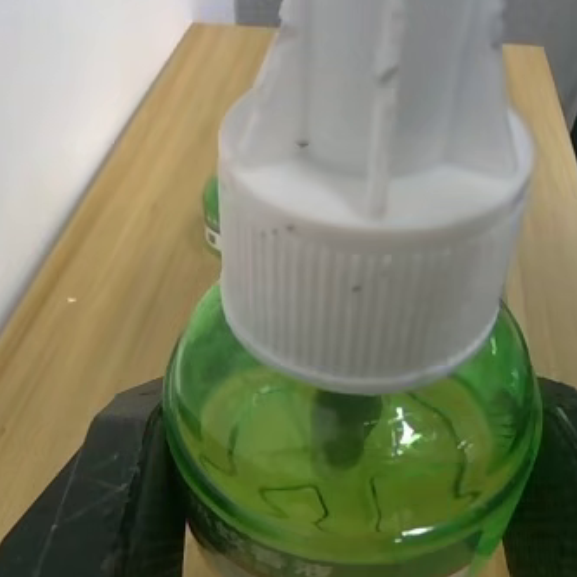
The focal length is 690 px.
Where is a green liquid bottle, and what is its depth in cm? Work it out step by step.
Pixel: (347, 512)
Opposite edges: (174, 455), (523, 480)
Apparent size = sqrt((523 - 174)^2 + (480 - 455)^2) = 350 px
Real size ≈ 3.6 cm
Depth = focal length * real size / apparent size = 690 * 3.6 / 350 = 7.1 cm
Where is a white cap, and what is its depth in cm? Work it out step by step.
Pixel: (437, 155)
Opposite edges: (220, 158), (532, 158)
Apparent size = 532 - 220 = 312 px
Real size ≈ 2.6 cm
Depth = focal length * real size / apparent size = 690 * 2.6 / 312 = 5.8 cm
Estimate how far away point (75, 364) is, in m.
0.328
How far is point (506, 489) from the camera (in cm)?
7.0
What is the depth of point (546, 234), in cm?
40.5
